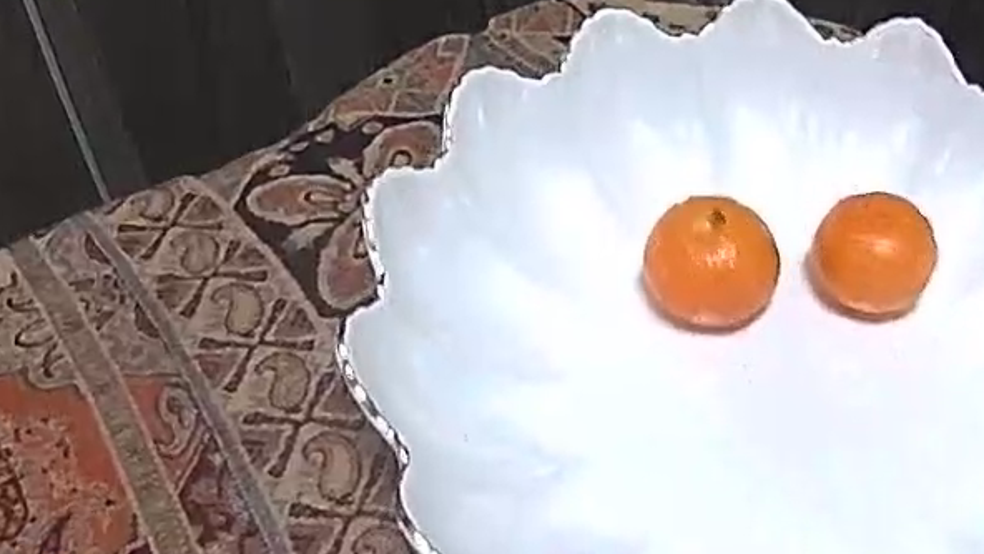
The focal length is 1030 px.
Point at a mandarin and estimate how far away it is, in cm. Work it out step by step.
Location: (710, 258)
Edge pixels: (644, 262), (780, 262)
Apparent size = 780 - 644 = 136 px
Actual size ≈ 4.8 cm
Distance from the camera = focal length * actual size / apparent size = 1030 * 4.8 / 136 = 36.4 cm
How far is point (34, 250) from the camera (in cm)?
41.8
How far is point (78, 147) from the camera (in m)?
0.46
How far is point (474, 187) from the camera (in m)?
0.36
